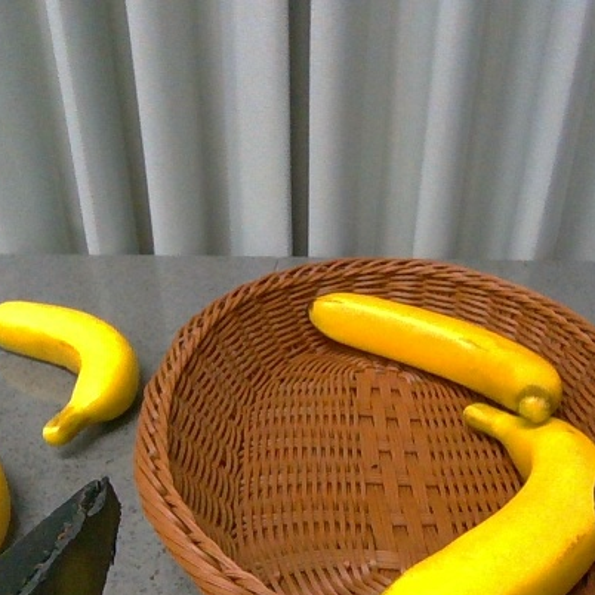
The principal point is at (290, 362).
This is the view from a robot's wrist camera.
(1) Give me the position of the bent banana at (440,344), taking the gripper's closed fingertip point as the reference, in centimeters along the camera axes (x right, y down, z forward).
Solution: [8.9, -3.4, 28.0]
